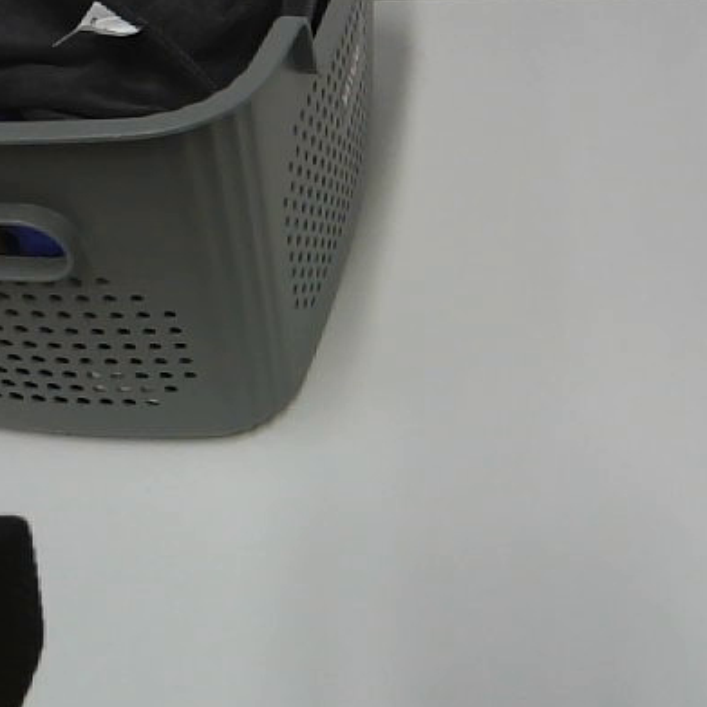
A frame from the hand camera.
What is the fingertip distance to the grey perforated basket at pixel 179,257? Answer: 22.5 centimetres
What left-right and up-down translation of the end effector aligns it with the towel at pixel 89,38, leaving depth alone? Answer: 13.7 centimetres left; 5.6 centimetres up
In gripper-forward terms, how far away is the towel at pixel 89,38 from the tips? Answer: 34.6 centimetres
